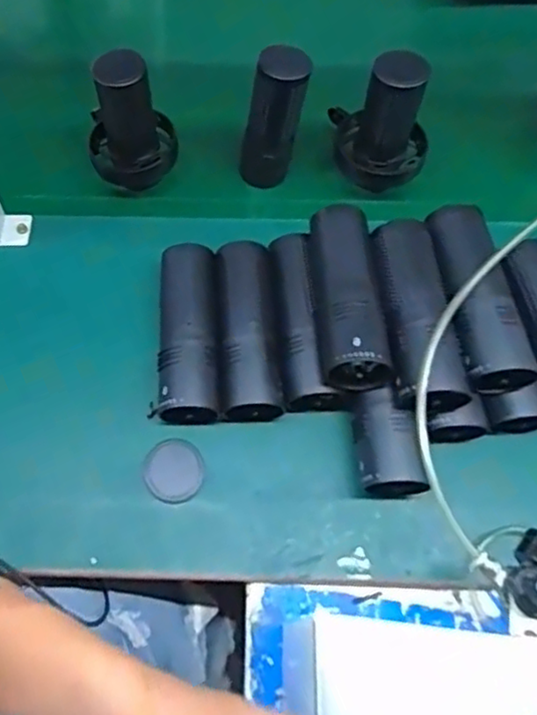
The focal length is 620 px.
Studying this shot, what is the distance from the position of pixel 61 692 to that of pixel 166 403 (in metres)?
0.246

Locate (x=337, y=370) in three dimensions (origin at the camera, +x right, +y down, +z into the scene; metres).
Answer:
(0.054, 0.005, 0.549)

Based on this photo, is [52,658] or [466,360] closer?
[52,658]

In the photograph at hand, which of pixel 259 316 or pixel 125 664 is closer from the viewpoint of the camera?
pixel 125 664

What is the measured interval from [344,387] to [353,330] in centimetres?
5.8

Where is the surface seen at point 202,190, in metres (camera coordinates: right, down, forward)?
(-0.079, -0.201, 0.720)

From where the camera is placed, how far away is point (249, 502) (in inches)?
22.63

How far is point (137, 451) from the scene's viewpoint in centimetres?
59.8

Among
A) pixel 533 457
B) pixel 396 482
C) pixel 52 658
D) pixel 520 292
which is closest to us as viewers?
pixel 52 658

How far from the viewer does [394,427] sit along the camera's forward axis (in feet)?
1.827

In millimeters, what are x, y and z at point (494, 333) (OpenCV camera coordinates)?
(179, -27, 546)

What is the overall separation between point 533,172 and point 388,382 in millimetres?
427

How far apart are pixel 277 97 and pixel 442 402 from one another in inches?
12.71

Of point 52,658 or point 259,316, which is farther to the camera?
point 259,316

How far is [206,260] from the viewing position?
23.66 inches

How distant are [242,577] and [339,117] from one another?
0.495m

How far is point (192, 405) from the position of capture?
550mm

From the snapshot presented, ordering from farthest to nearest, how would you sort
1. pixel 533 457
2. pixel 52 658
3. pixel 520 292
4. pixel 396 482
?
pixel 533 457 → pixel 520 292 → pixel 396 482 → pixel 52 658

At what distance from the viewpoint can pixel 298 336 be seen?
0.580m

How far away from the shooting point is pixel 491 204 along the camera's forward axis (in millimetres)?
821

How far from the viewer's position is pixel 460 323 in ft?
1.794

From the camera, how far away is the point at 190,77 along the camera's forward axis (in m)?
0.813

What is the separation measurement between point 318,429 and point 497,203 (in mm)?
417
